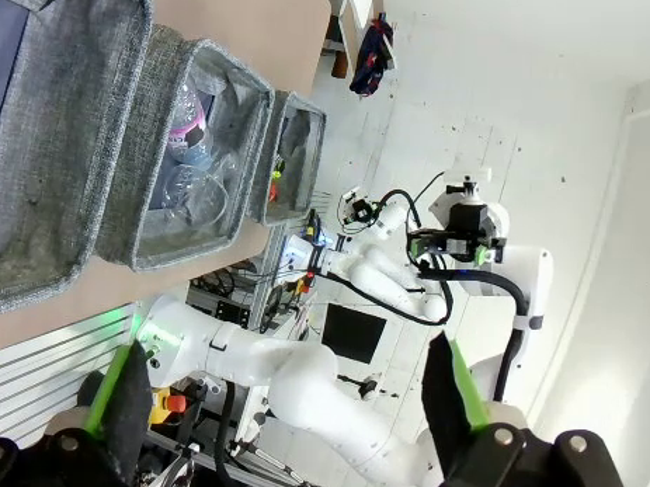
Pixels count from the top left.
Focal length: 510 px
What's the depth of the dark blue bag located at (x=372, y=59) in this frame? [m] About 2.730 m
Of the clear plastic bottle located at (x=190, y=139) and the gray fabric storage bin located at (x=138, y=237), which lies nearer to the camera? The gray fabric storage bin
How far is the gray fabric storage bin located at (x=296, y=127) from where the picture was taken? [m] About 1.009 m
